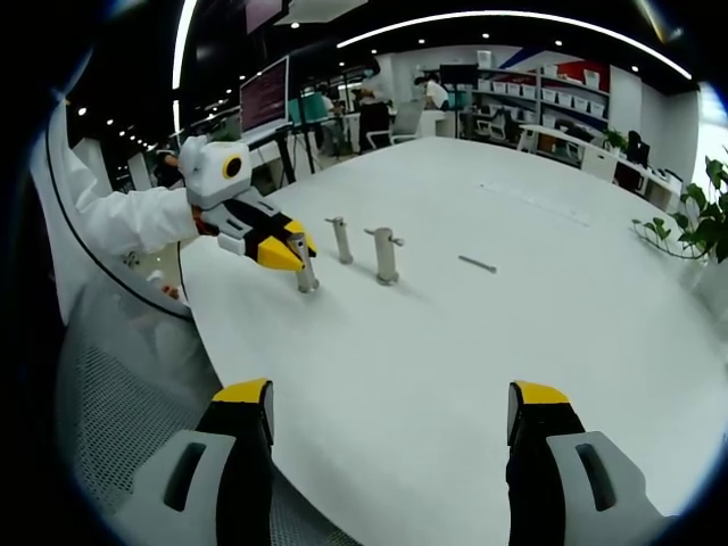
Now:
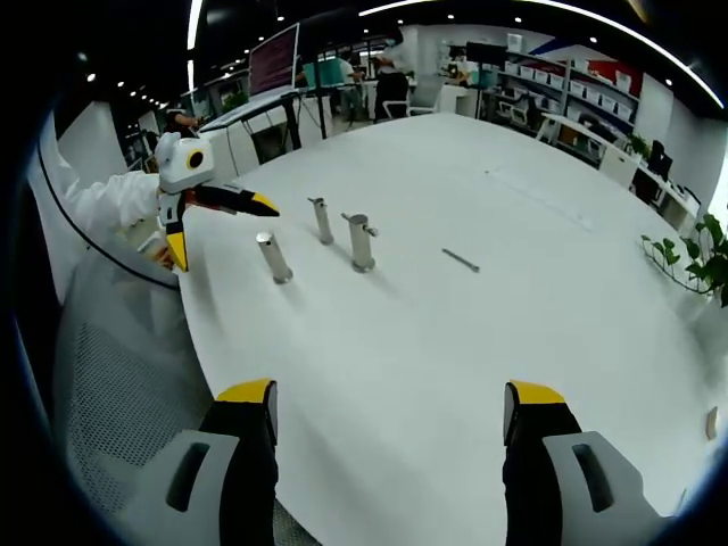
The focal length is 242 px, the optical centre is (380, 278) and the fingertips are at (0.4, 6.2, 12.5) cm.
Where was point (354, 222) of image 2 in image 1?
[378, 235]
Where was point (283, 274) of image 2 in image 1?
[310, 285]
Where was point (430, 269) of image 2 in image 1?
[451, 274]
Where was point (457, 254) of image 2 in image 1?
[473, 259]
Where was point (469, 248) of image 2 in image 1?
[482, 251]
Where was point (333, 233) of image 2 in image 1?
[353, 253]
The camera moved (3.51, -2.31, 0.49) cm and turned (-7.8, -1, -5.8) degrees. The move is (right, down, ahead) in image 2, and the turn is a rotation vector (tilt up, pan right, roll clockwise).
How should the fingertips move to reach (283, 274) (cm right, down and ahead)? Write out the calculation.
In image 1: (310, 285)
Lens distortion: too large to triangulate
Depth: about 26.3 cm
Right of the camera: about -11.1 cm
Down from the camera: about -0.5 cm
From the fingertips = (right, down, depth) - fingertips = (-11.1, -0.5, 26.3) - (0.4, 6.2, 12.5) = (-11.5, -6.7, 13.8) cm
If I closed now, would that point be between the fingertips? no
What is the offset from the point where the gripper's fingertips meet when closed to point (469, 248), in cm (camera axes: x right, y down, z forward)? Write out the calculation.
In image 1: (482, 251)
Lens distortion: too large to triangulate
Depth: about 29.3 cm
Right of the camera: about 11.3 cm
Down from the camera: about -3.9 cm
From the fingertips = (right, down, depth) - fingertips = (11.3, -3.9, 29.3) - (0.4, 6.2, 12.5) = (10.9, -10.1, 16.8) cm
If I closed now, would that point be between the fingertips? no
